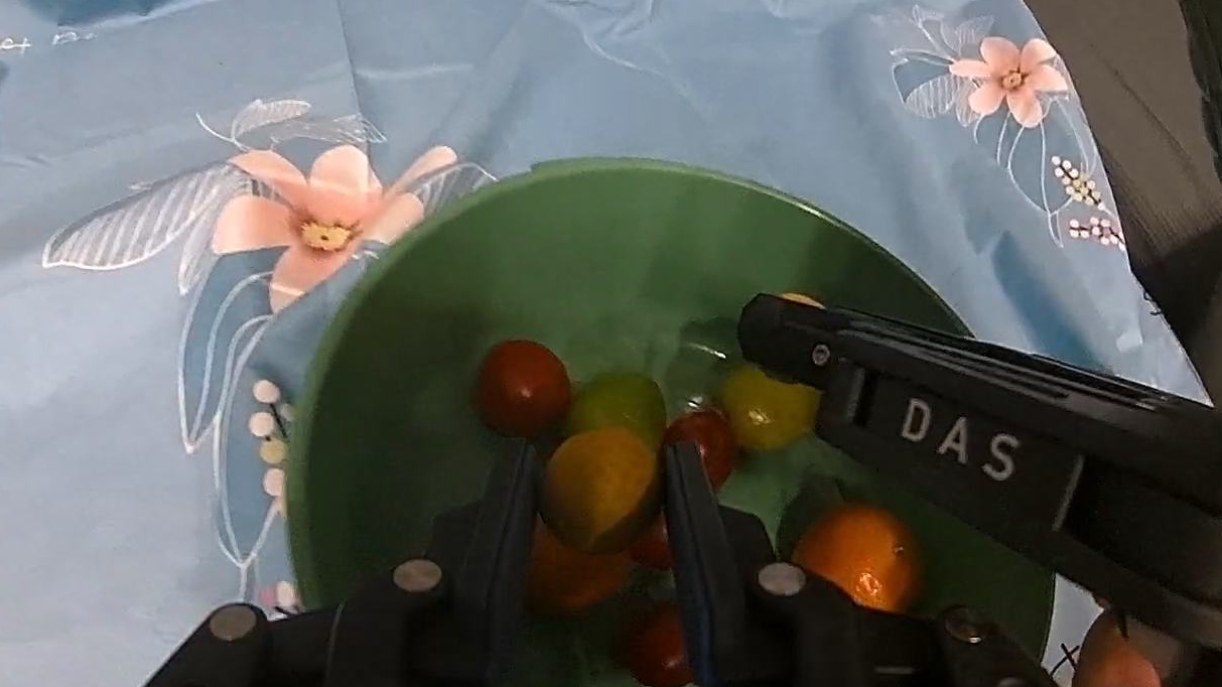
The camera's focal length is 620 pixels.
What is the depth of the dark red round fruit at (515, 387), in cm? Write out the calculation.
Physical size: about 3.1 cm
Edges: (477, 380), (570, 399)
Apparent size = sqrt((570 - 477)^2 + (399 - 380)^2) = 95 px
Distance from the camera = focal length * physical size / apparent size = 620 * 3.1 / 95 = 20.2 cm
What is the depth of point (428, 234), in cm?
15.8
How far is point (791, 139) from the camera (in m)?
0.377
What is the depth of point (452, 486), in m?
0.186
